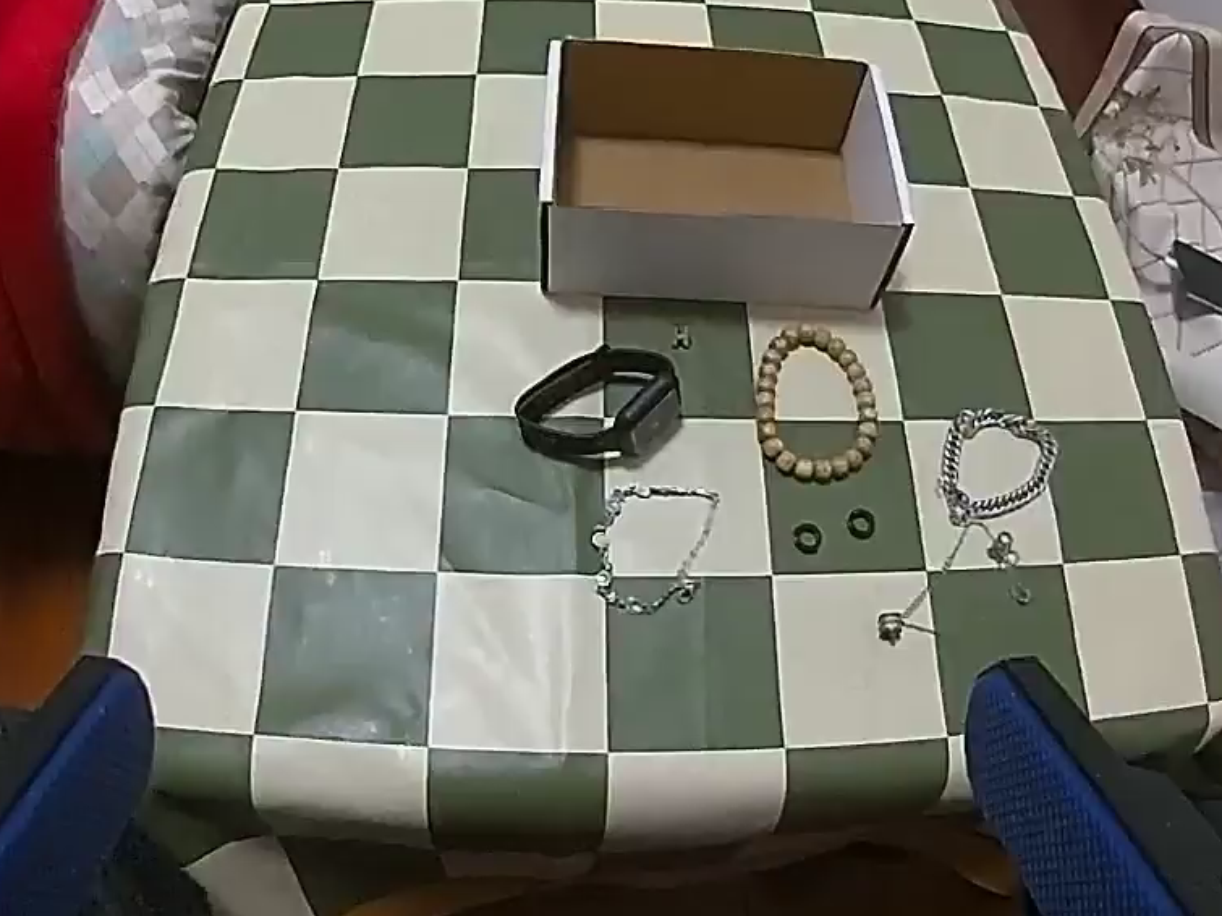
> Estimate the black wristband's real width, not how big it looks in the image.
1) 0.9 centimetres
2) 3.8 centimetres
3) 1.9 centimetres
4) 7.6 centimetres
4
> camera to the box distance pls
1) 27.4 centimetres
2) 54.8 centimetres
2
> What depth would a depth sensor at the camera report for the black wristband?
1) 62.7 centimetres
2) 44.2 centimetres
2
